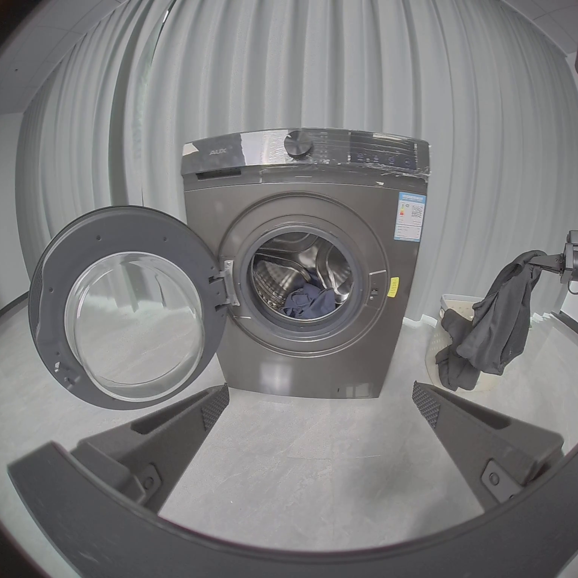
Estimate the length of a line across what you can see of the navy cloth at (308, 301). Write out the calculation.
Real size ≈ 17.6 cm
Edges: (285, 301), (335, 301)
Size in the image = 335 - 285 = 50 px
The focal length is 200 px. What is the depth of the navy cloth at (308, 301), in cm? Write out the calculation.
Depth = focal length × real size / size in the image = 200 × 17.6 / 50 = 70.4 cm
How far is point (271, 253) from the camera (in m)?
0.776
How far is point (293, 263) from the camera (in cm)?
79.2
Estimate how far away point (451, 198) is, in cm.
92.0
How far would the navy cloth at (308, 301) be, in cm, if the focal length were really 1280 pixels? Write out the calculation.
Depth = focal length × real size / size in the image = 1280 × 17.6 / 50 = 450.6 cm
